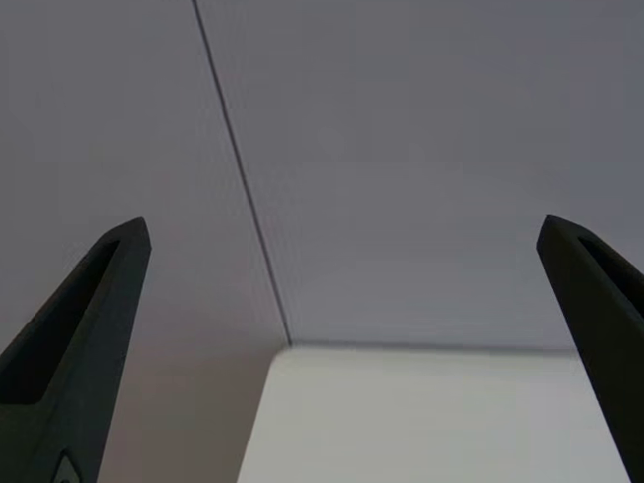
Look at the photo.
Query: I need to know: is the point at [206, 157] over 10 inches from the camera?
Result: Yes.
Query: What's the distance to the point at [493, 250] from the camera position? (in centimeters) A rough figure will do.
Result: About 43 centimeters.
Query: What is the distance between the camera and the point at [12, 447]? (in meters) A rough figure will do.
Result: About 0.07 meters.
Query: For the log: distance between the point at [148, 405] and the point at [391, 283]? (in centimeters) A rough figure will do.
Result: About 41 centimeters.
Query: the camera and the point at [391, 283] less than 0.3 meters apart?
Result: No.
